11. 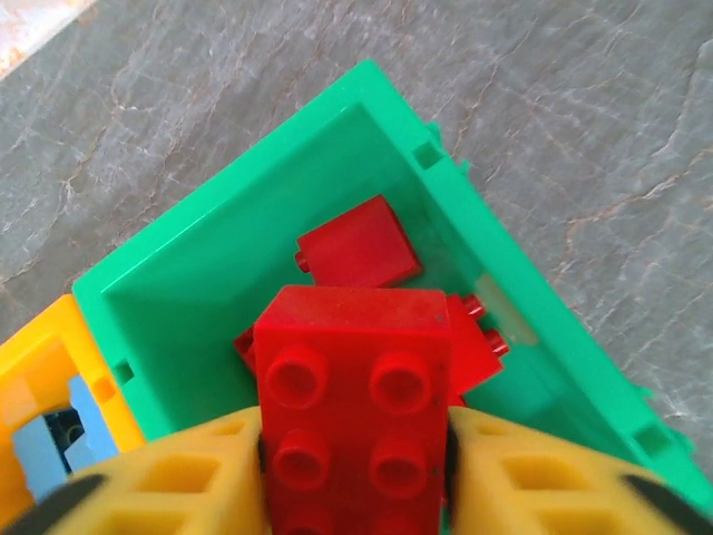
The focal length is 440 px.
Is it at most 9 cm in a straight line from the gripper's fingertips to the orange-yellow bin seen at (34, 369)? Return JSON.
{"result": false}
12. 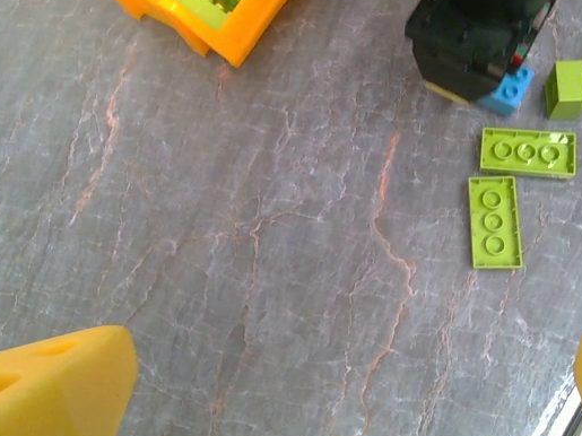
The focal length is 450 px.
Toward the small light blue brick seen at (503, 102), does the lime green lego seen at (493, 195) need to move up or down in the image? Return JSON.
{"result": "up"}
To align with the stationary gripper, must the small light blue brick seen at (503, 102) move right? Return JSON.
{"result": false}
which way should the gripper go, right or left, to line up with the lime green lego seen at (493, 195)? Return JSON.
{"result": "right"}
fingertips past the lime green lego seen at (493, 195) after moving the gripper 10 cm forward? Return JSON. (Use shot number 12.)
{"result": false}
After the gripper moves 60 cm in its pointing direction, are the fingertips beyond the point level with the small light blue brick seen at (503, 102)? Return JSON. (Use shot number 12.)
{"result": true}
